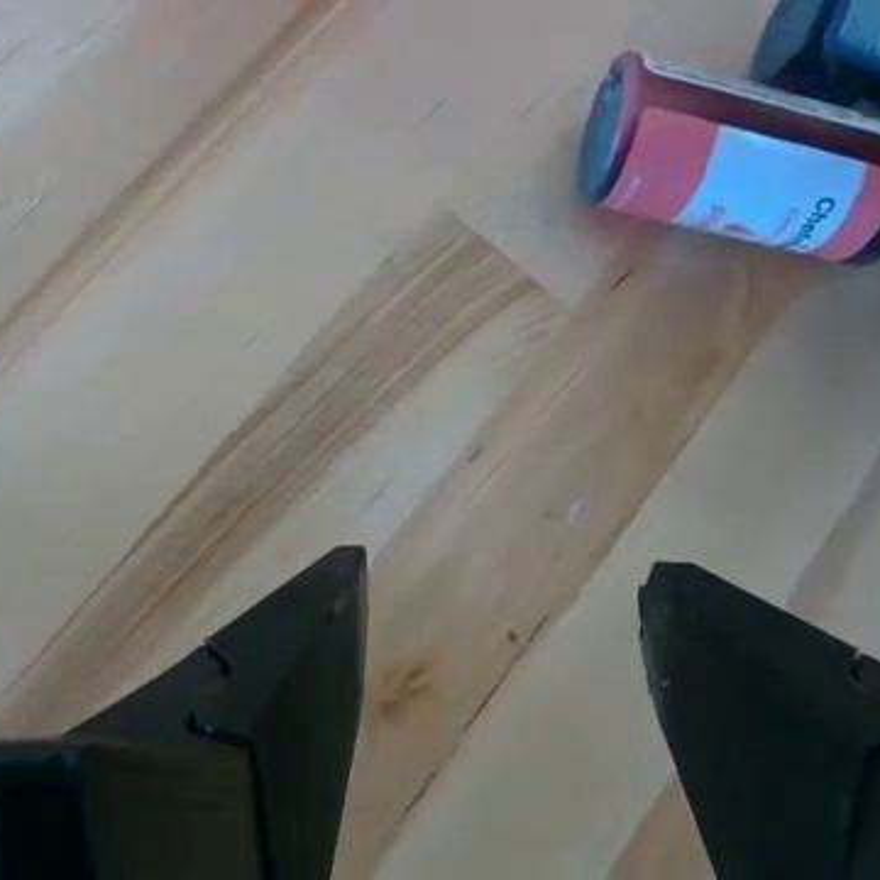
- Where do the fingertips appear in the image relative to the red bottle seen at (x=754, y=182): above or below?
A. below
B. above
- A
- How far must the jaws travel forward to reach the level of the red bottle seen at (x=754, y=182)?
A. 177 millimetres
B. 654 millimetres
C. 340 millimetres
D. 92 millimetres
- D
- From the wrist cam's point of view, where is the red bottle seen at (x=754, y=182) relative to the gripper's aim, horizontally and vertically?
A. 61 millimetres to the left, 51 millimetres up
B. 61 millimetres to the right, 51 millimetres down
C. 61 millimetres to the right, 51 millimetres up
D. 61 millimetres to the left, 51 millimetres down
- C
